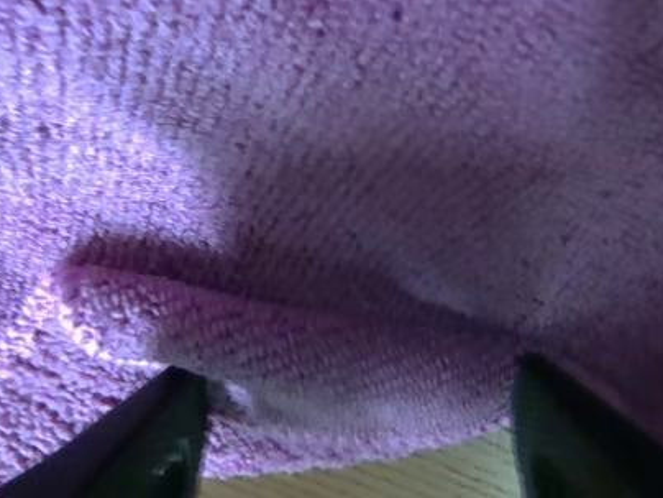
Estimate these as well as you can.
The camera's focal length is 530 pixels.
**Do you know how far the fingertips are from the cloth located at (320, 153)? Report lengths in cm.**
4.7 centimeters

